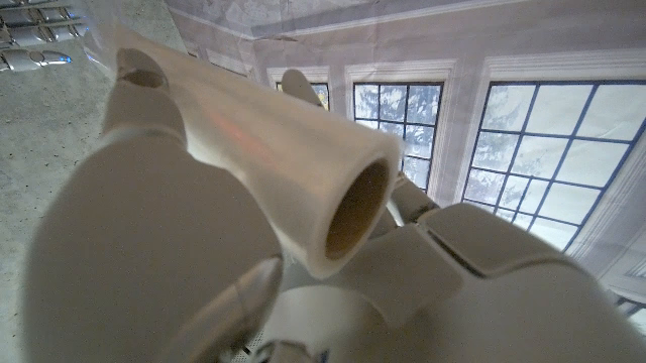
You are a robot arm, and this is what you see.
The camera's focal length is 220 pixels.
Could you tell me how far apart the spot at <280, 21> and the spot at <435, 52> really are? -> 33.7 cm
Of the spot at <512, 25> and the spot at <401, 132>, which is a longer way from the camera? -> The spot at <401, 132>
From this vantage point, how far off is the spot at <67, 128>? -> 65.2 cm
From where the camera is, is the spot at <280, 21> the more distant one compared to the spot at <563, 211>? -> Yep
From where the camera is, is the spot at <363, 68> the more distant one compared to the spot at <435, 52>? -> Yep
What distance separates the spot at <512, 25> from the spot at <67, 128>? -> 105.0 cm
